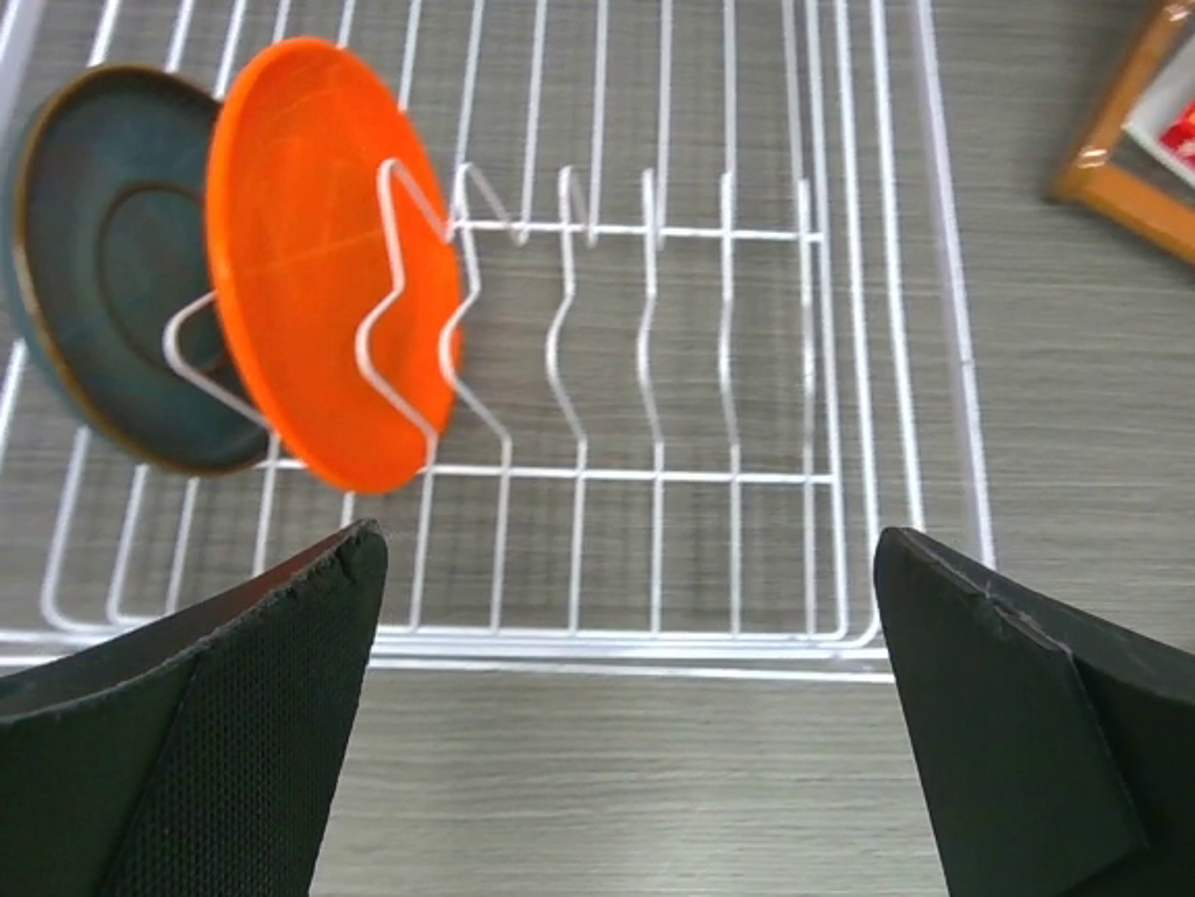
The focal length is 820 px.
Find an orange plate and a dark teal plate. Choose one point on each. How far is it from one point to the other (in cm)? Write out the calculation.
Orange plate: pixel (308, 131), depth ≈ 26.5 cm
Dark teal plate: pixel (104, 204), depth ≈ 25.7 cm
Offset across the image ≈ 6.7 cm
Depth offset = 26.5 - 25.7 = 0.8 cm
Total distance = √(offset across the image² + depth offset²) = √(6.7² + 0.8²) = 6.7 cm
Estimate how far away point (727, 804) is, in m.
0.310
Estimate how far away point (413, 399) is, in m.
0.316
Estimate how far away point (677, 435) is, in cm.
35.1
